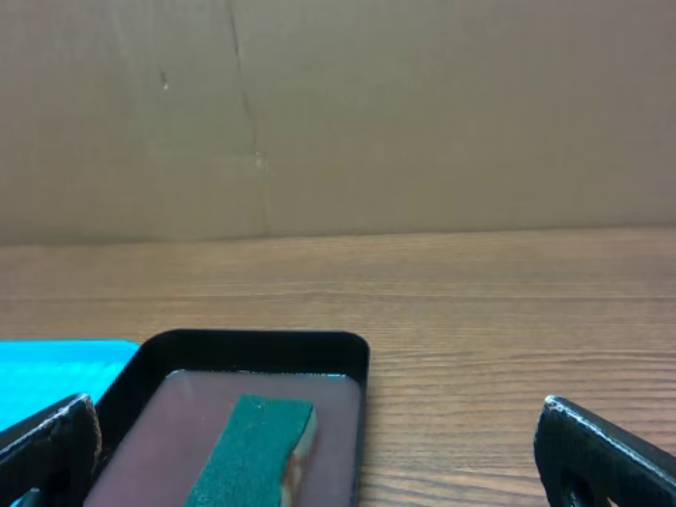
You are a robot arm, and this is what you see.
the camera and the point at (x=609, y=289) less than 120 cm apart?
Yes.
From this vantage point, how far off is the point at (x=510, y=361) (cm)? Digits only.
38.0
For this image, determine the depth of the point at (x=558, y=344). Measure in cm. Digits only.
39.6
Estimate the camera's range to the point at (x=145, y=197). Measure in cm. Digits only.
65.0
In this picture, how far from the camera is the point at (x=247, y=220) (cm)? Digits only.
65.0
